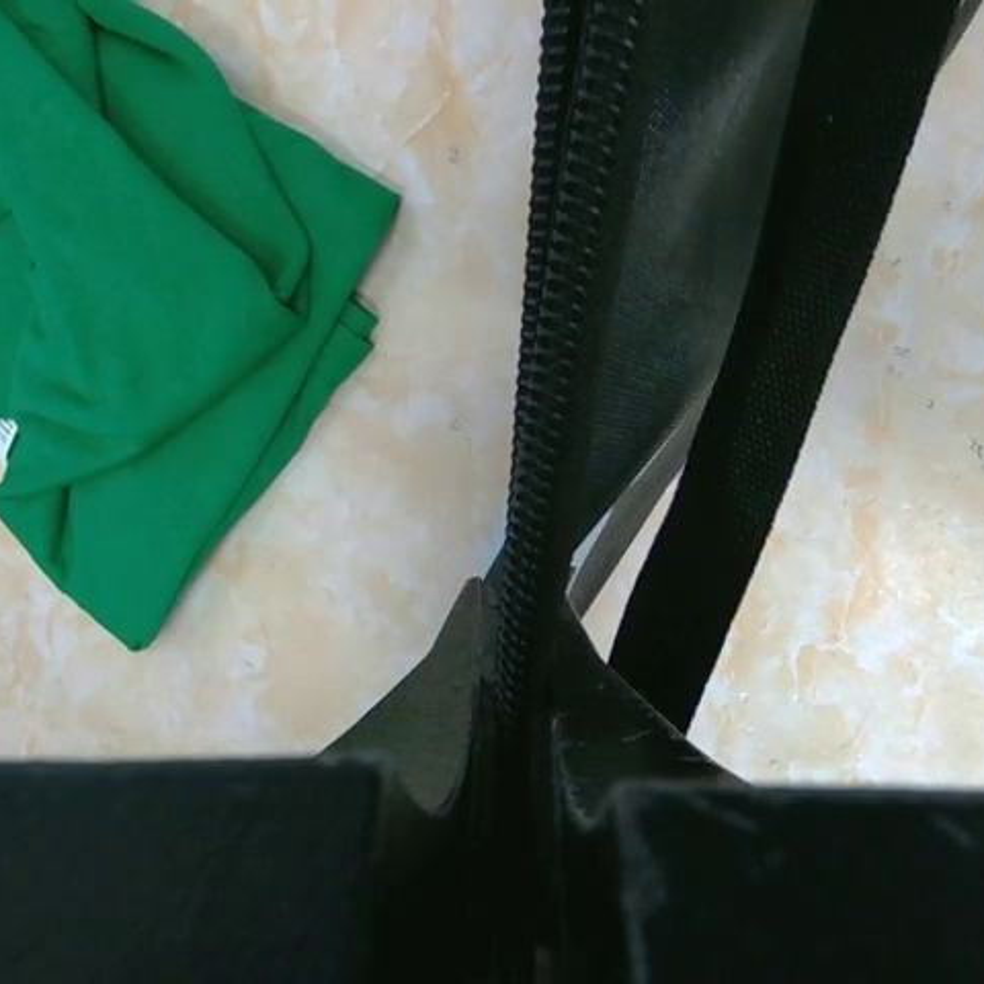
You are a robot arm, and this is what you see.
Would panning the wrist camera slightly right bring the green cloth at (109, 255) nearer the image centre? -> no
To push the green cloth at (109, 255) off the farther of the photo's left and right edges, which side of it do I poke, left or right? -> left
